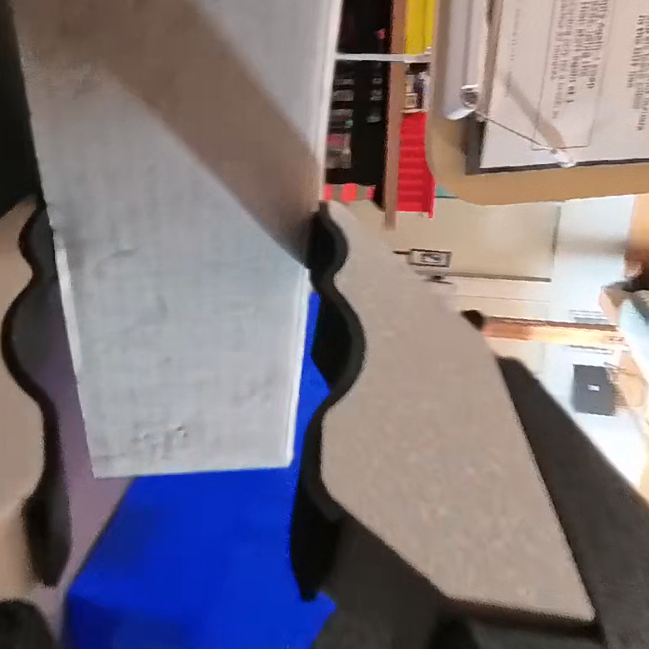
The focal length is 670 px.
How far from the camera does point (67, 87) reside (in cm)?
10.2

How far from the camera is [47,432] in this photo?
75 mm

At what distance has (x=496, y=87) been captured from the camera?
1.464 ft

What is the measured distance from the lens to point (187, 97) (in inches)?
4.19

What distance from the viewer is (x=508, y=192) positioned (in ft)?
1.607

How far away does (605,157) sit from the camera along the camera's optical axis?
19.42 inches

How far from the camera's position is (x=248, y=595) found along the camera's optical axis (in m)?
0.239

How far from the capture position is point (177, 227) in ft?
0.400

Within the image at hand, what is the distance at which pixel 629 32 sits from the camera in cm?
45.9

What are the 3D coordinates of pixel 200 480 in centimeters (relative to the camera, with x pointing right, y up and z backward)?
(-5.8, -6.6, -29.5)
